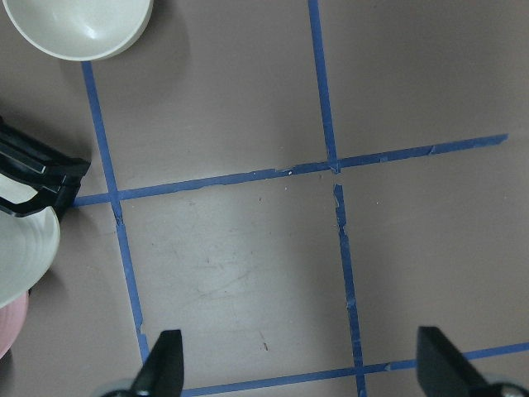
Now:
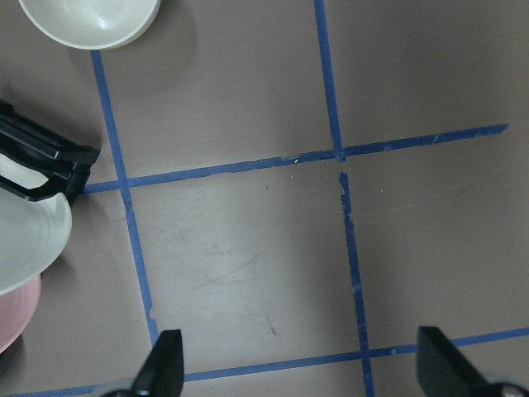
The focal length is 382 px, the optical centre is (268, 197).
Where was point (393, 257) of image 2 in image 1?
[390, 271]
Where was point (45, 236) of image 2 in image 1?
[32, 250]
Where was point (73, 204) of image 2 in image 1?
[62, 218]
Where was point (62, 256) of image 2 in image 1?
[51, 271]
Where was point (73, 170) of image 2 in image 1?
[62, 183]
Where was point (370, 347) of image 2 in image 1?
[365, 363]
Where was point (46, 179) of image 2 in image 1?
[35, 192]
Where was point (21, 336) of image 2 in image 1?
[9, 354]
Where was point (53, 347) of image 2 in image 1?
[42, 363]
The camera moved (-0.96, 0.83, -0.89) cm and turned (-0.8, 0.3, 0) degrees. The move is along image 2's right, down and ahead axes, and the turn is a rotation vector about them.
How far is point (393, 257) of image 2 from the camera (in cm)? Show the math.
Match in image 1: (390, 271)
Lens distortion: small
With the camera's turn undone = (390, 271) rotated by (0.8, -0.3, 0) degrees = (387, 265)
Shift in y = 265 − 257 = 8 px, too small to triangulate
Depth ≈ 43.1 cm
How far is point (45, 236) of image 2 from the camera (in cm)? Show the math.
Match in image 1: (32, 250)
Lens distortion: small
With the camera's turn undone = (32, 250) rotated by (0.8, -0.3, 0) degrees = (30, 245)
Shift in x = 30 − 45 = -15 px
Pixels from centre = 30 − 268 = -238 px
Depth = (focal length × move right − pixels from centre × move ahead) ÷ shift = (382 × (-0.96) − (-238) × (-0.89)) ÷ (-15) = (-366.72 − 211.82) ÷ (-15) = -578.54 ÷ (-15) = 38.6 cm
